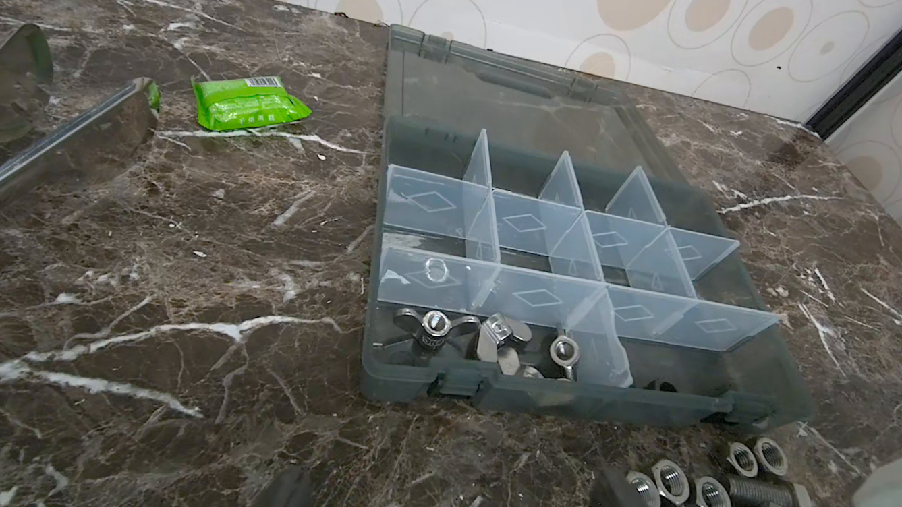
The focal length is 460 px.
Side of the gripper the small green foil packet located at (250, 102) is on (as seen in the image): left
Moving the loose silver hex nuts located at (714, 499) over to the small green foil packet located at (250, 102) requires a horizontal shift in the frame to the left.
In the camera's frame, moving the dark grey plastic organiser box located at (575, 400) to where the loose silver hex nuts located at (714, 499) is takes 9.3 cm right, 6.5 cm down and 2.2 cm forward.
